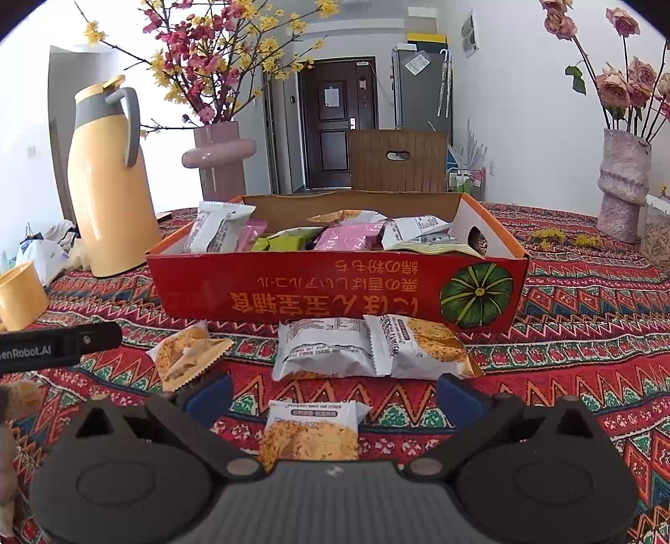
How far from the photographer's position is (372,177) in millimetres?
1154

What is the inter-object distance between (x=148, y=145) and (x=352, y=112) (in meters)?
2.984

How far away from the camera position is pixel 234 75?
0.411m

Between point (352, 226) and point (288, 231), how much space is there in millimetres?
130

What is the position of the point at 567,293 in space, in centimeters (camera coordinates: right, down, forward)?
(26.2, -1.0, 28.1)

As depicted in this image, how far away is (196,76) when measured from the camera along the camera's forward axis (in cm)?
37.5

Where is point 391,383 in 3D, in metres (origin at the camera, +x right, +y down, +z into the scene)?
(0.037, 0.054, 0.199)

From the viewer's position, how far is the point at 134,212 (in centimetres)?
38.5

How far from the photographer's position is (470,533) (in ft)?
0.118

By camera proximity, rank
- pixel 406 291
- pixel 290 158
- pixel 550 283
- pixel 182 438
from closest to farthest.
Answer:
1. pixel 182 438
2. pixel 406 291
3. pixel 550 283
4. pixel 290 158

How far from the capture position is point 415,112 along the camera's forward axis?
99.78 inches

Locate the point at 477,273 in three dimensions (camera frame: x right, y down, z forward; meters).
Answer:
(0.102, -0.020, 0.208)

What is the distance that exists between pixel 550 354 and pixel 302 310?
0.678 feet

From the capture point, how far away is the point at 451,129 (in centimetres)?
254.7

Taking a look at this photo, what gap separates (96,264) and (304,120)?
4617 millimetres

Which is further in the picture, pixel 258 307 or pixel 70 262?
pixel 70 262

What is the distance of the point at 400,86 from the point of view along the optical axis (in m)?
2.422

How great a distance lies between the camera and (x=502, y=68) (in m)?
1.162

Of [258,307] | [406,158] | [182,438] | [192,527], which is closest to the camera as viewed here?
[192,527]

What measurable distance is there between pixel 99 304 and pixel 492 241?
0.465 meters

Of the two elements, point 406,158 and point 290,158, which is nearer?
point 406,158

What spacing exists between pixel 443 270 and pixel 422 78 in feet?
10.106

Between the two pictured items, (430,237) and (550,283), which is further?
(550,283)
